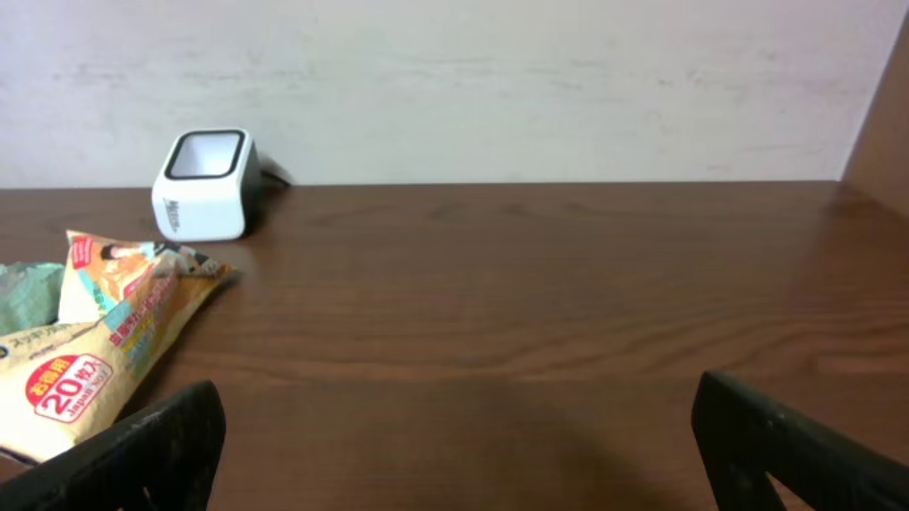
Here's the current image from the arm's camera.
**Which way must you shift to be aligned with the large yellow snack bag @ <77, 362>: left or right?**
left

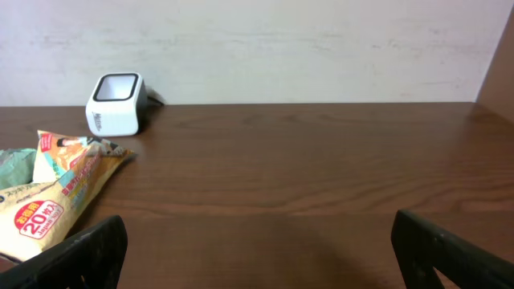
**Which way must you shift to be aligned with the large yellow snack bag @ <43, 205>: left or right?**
left

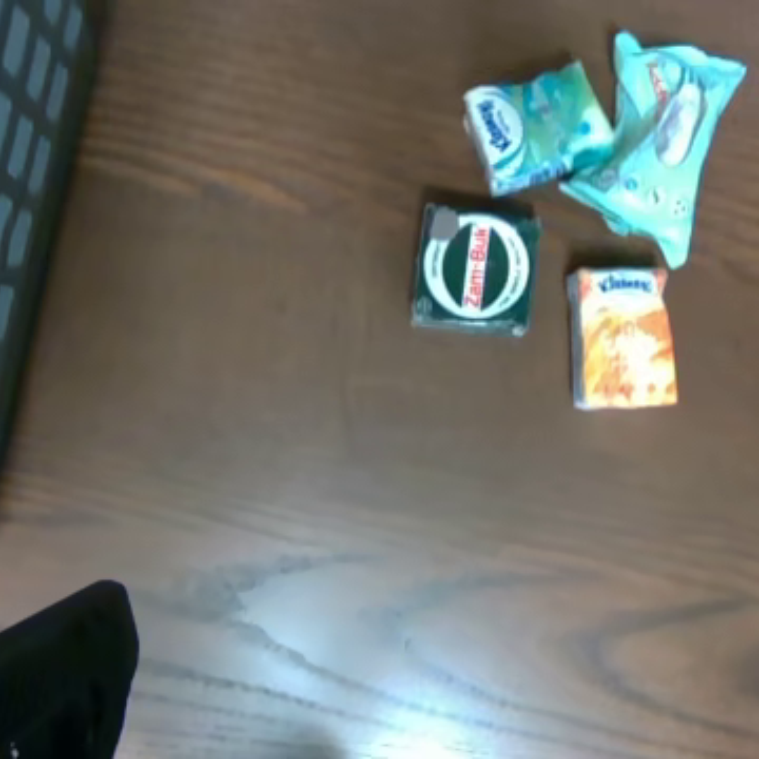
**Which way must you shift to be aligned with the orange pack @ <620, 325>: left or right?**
right

